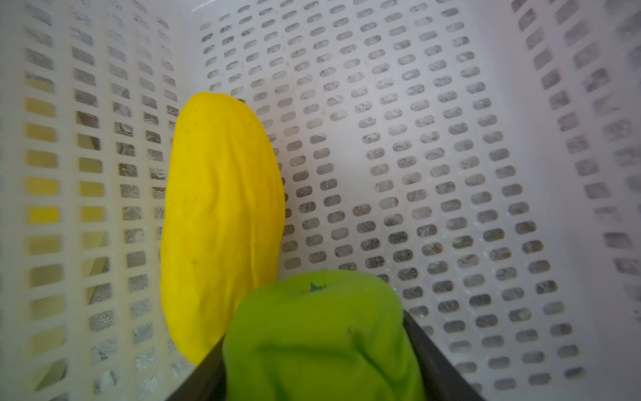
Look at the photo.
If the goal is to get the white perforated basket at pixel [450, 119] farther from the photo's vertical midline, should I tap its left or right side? left
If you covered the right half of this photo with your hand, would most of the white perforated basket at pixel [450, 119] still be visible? no
